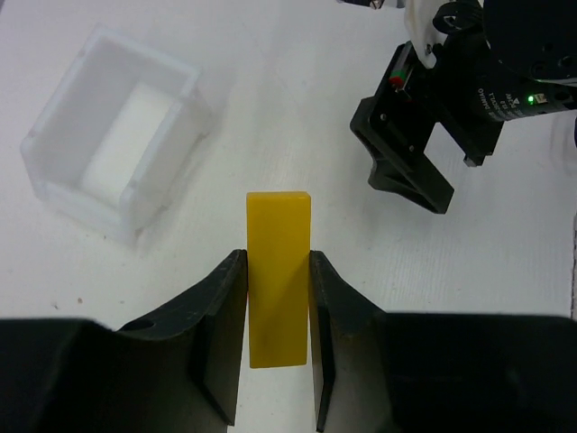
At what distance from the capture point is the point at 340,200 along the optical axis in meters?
0.38

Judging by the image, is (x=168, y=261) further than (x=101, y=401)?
Yes

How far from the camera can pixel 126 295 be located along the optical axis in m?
0.36

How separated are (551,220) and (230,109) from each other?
372 mm

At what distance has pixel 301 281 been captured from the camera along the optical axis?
0.14 meters

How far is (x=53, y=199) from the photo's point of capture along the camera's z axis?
353 mm

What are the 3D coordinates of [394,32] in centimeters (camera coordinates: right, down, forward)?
(12.1, -22.6, 42.1)

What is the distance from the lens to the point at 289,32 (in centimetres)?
42.8

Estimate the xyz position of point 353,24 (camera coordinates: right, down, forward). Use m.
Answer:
(0.073, -0.238, 0.426)

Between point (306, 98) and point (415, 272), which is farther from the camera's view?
point (306, 98)

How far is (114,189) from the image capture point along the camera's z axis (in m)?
0.39

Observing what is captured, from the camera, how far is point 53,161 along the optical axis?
0.36 m

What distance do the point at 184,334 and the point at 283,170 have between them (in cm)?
34.0

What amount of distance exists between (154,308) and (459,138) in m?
0.32

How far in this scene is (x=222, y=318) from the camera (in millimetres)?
88

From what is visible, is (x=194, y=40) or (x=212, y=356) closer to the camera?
(x=212, y=356)

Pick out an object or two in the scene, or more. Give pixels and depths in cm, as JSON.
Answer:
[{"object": "long yellow block", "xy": [279, 225], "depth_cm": 13.4}]

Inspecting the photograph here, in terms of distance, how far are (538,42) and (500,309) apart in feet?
0.94
